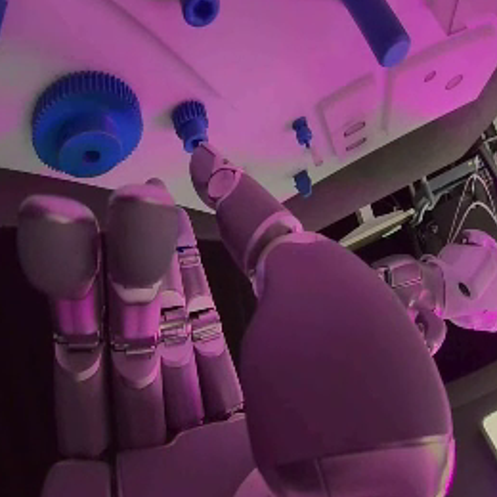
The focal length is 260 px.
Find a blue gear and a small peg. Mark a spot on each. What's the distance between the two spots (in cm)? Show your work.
Blue gear: at (86, 123), depth: about 9.8 cm
Small peg: at (192, 123), depth: about 14.2 cm
Offset in the image plane: about 4.4 cm
Depth offset = 14.2 - 9.8 = 4.4 cm
Straight-line distance = sqrt(offset in the image plane^2 + depth offset^2) = sqrt(4.4^2 + 4.4^2) = 6.2 cm
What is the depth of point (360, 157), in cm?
32.7
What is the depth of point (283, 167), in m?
0.274
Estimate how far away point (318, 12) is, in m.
0.097
